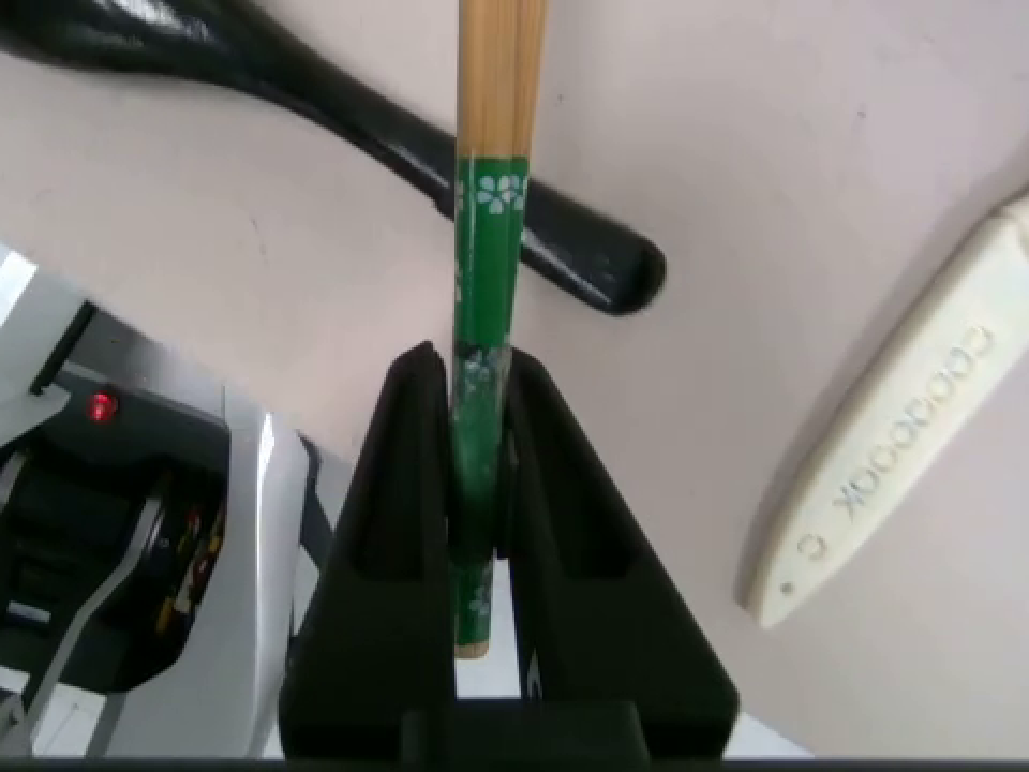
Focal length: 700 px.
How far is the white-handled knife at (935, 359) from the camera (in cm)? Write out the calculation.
Physical size ≈ 2.4 cm
Endpoints: (896, 330), (986, 399)
Apparent size = √((986 − 896)² + (399 − 330)²) = 113 px
Depth = focal length × physical size ÷ apparent size = 700 × 2.4 ÷ 113 = 14.9 cm
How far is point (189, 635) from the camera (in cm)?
76.4
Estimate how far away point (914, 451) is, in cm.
15.2
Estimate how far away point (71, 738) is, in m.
0.784
